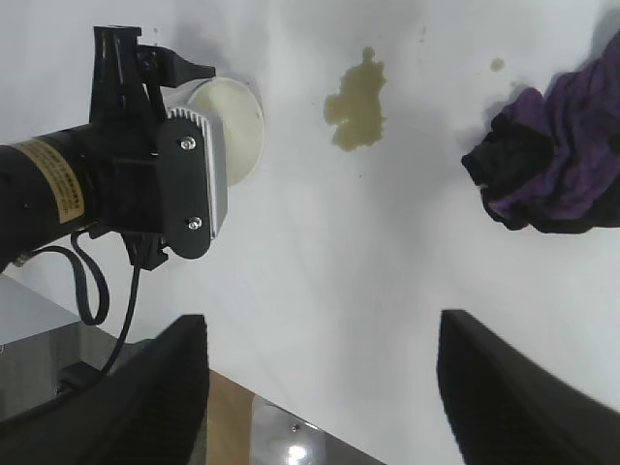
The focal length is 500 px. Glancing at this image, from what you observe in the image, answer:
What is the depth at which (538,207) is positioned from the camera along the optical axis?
28.1 cm

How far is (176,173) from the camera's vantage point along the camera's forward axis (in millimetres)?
237

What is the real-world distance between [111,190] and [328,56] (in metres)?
0.204

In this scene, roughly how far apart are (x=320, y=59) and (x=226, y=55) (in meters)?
0.100

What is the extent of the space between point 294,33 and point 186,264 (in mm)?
238

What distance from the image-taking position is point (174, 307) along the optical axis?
0.499m

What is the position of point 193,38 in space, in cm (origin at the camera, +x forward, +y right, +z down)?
(45.6, -10.9, -16.7)

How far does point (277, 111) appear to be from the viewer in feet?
1.347

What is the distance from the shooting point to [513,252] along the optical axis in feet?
1.048

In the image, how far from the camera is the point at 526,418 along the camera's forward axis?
0.253 ft

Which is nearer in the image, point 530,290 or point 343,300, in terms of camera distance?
point 530,290

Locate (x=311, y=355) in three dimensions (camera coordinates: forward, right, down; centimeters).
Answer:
(41.3, -0.1, 11.1)

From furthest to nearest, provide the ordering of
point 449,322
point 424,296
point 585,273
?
point 424,296, point 585,273, point 449,322

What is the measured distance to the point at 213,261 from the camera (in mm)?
465

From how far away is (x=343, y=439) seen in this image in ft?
1.319

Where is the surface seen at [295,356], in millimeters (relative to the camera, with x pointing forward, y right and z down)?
(421, -14, 114)

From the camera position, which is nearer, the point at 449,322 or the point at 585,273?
the point at 449,322

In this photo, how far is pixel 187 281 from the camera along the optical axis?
0.487 meters

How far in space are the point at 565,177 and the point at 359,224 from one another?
0.490 feet

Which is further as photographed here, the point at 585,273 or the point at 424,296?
the point at 424,296

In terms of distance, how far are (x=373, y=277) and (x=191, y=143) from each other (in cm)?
19.6

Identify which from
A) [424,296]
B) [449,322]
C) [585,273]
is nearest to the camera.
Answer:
[449,322]

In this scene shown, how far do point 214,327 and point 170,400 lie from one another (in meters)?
0.389
